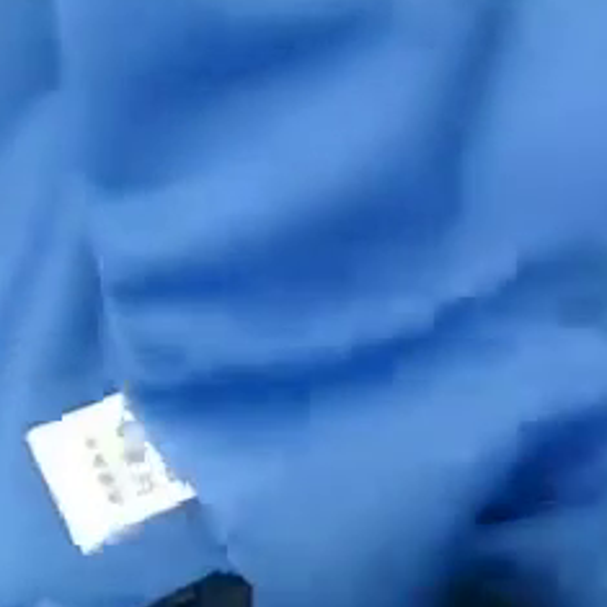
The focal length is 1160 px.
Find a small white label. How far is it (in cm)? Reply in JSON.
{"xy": [107, 468], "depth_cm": 14.4}
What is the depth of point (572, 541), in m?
0.140
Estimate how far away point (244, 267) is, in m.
0.130
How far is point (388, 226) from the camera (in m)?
0.128
